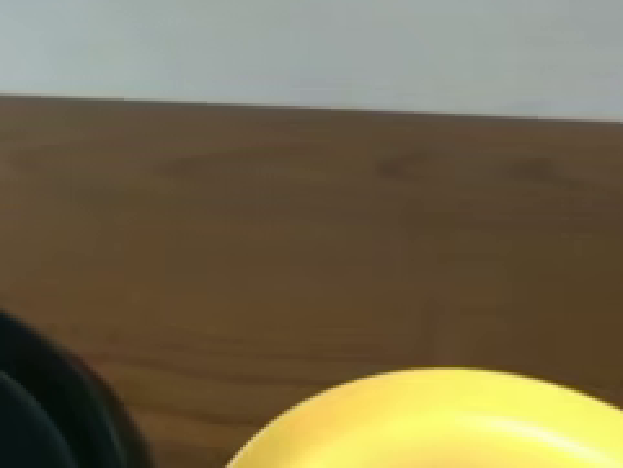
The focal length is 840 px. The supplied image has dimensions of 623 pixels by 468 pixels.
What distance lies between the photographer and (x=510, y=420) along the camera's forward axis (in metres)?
0.328

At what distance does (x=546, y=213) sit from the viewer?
19.73 inches

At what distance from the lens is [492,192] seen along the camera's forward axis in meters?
0.522

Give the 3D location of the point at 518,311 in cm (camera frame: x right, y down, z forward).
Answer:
(10.2, 3.8, 41.9)

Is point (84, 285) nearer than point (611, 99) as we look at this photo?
Yes

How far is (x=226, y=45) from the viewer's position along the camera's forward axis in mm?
602

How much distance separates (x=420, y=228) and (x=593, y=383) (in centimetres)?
14.3

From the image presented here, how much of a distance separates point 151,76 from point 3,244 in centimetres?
20.5

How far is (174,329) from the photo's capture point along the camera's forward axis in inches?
15.80

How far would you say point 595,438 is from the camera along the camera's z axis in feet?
1.041

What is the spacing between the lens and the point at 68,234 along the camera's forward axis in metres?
0.472

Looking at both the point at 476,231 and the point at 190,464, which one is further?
the point at 476,231

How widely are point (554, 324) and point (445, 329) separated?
5.4cm

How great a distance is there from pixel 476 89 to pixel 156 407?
14.05 inches

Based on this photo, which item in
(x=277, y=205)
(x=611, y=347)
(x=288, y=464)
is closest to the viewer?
(x=288, y=464)

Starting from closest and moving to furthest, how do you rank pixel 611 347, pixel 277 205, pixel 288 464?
pixel 288 464
pixel 611 347
pixel 277 205

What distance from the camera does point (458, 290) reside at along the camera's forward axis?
43.3cm

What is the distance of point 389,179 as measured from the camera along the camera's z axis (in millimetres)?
533

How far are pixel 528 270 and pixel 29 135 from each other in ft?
1.149

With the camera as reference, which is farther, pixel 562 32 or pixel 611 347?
pixel 562 32

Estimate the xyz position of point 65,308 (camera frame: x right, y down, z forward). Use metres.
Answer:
(-0.122, 0.037, 0.413)

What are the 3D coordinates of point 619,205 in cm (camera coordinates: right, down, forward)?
(18.5, -1.7, 51.1)

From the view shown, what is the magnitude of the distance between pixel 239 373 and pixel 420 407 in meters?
0.088
